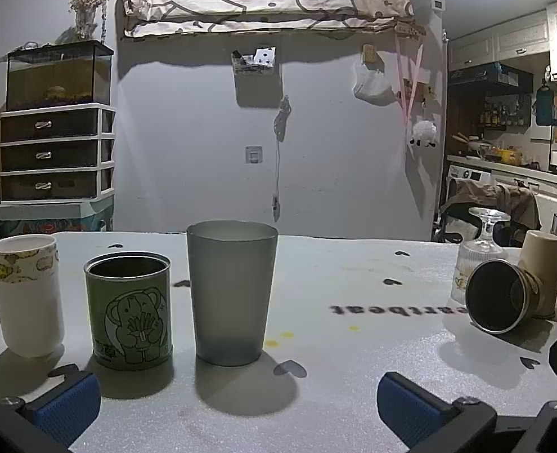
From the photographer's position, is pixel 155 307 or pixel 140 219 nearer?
pixel 155 307

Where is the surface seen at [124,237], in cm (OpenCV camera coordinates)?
(-28.8, 1.7, 74.8)

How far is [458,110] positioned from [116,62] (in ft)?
10.270

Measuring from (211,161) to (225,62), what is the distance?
0.338 m

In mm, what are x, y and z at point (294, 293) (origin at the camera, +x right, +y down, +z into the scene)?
(21, 84, 525)

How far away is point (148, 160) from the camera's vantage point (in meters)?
1.353

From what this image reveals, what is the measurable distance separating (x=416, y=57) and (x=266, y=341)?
1.265m

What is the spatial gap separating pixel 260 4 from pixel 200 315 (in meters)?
1.199

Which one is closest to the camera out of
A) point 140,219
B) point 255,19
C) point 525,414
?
point 525,414

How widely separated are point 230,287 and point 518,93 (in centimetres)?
351.4

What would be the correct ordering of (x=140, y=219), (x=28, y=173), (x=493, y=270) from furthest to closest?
(x=140, y=219) > (x=28, y=173) > (x=493, y=270)

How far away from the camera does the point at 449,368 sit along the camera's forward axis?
0.356m

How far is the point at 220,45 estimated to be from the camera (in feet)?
4.215

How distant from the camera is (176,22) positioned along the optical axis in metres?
1.218

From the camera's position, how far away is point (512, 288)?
42.6 cm

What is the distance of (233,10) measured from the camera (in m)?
1.227

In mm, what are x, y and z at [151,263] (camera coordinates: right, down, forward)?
(-114, 32, 364)

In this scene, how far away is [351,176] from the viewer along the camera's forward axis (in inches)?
55.74

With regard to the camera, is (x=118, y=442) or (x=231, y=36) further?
(x=231, y=36)

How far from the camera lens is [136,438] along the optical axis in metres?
0.240

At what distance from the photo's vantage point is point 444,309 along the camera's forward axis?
1.625ft

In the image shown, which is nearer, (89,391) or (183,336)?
(89,391)

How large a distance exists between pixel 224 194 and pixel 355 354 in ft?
3.535
